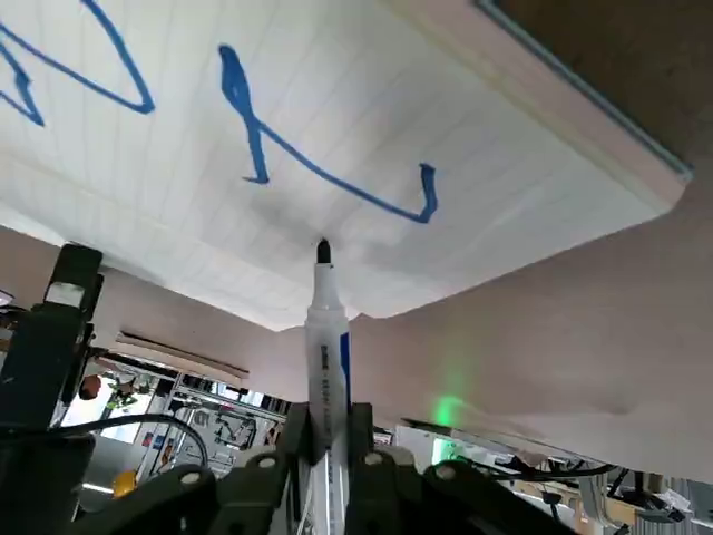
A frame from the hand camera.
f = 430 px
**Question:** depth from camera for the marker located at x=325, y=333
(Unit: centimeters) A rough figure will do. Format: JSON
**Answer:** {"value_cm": 13}

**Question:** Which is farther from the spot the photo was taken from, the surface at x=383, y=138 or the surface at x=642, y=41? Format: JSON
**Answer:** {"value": "surface at x=383, y=138"}

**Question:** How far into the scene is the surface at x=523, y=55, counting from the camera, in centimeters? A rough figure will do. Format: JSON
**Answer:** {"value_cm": 7}

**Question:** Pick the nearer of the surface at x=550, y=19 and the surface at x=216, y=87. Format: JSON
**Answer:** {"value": "surface at x=550, y=19"}

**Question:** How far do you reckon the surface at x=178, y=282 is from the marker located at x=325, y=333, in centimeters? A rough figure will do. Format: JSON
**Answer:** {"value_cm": 17}

